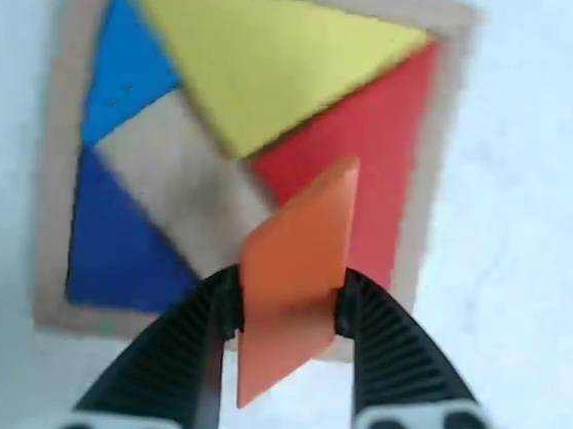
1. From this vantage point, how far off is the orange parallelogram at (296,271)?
11.9cm, roughly.
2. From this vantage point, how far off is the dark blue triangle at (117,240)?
15.3cm, roughly.
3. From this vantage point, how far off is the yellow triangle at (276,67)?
14.1cm, roughly.
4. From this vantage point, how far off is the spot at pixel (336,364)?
15.8cm, roughly.
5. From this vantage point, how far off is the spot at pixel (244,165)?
15.1cm, roughly.
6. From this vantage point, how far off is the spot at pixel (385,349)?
9.7cm, roughly.
